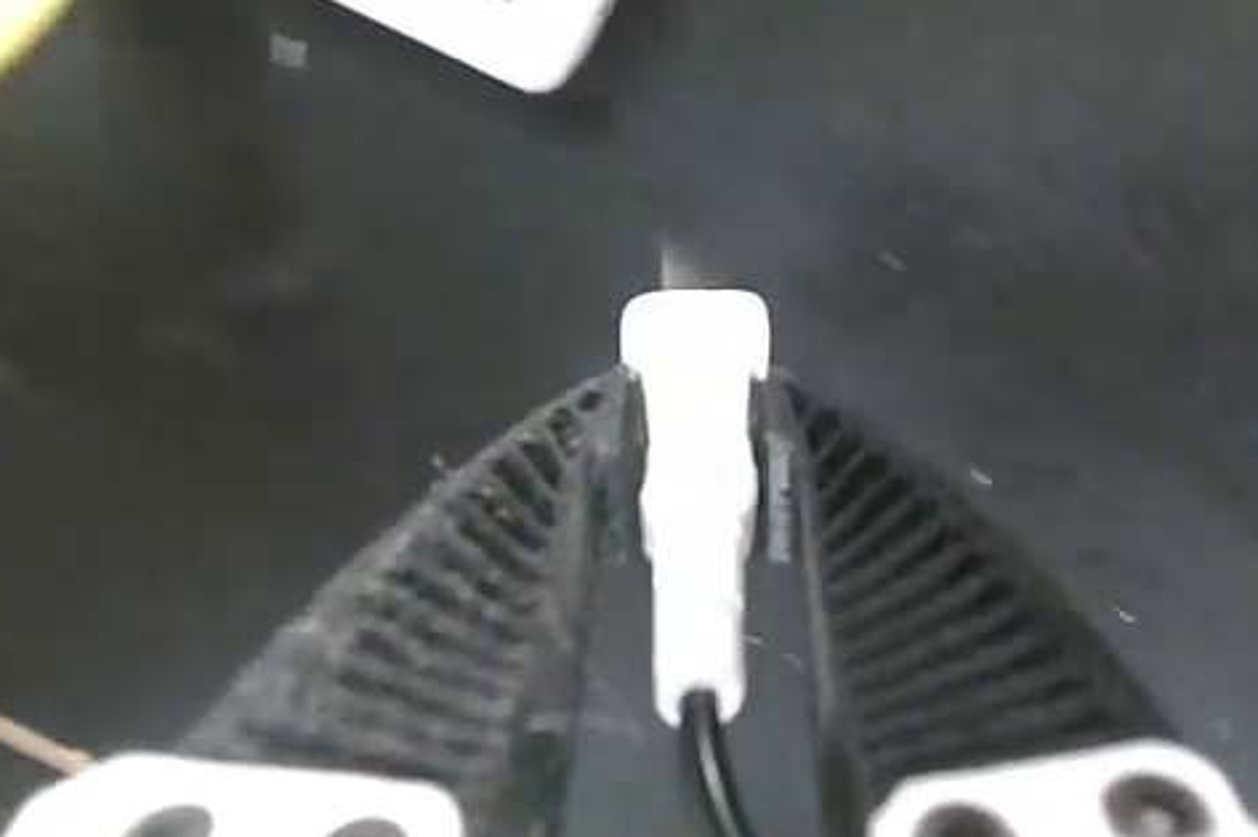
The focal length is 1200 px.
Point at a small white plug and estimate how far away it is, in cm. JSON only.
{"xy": [692, 344], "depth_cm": 13.3}
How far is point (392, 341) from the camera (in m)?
0.16
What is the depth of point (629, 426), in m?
0.12
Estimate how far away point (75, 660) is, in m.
0.19
